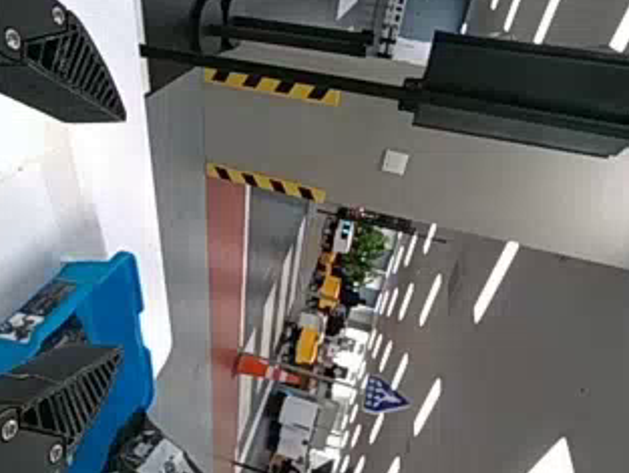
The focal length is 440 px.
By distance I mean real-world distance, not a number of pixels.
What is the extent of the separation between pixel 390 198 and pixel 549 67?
1.233 meters

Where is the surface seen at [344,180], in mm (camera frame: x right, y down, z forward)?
(173, -337, 2627)

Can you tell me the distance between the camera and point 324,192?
2701mm

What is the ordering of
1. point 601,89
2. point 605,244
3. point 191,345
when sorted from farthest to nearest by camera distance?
point 191,345 > point 605,244 > point 601,89

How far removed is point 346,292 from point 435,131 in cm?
643.6

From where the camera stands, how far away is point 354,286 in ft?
28.198

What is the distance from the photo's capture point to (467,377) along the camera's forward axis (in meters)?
4.981

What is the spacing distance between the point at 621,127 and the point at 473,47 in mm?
532

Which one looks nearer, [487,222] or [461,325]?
[487,222]

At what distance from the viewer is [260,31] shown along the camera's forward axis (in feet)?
7.529

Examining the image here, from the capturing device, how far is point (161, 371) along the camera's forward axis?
2894 millimetres

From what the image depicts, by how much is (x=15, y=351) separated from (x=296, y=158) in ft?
7.607

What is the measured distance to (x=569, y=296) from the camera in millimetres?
3439

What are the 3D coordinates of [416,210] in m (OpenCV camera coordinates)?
(0.599, -0.155, 2.640)

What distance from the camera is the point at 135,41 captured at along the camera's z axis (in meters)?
0.548

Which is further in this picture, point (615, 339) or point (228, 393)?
point (228, 393)

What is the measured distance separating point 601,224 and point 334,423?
6.739 m

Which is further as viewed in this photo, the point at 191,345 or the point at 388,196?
the point at 191,345

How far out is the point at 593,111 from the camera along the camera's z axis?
1480 millimetres

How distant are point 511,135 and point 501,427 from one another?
318.1cm

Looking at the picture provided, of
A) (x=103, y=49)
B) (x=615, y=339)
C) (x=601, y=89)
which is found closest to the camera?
(x=103, y=49)

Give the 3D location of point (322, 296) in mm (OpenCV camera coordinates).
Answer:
(132, 1160, 8419)

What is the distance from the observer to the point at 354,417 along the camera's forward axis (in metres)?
7.999
